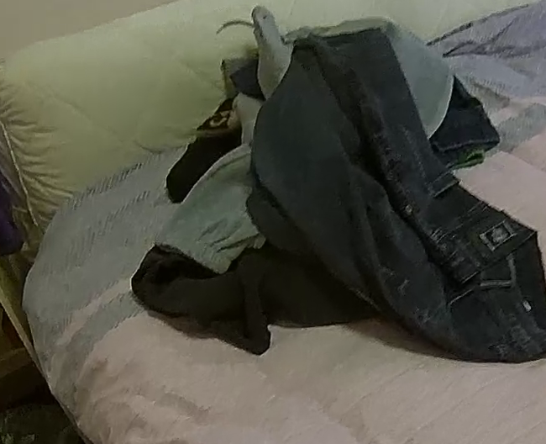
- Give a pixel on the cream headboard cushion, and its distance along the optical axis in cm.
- (202, 72), 116 cm
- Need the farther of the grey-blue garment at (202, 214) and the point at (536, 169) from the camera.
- The point at (536, 169)
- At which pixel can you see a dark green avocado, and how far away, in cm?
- Dark green avocado not found
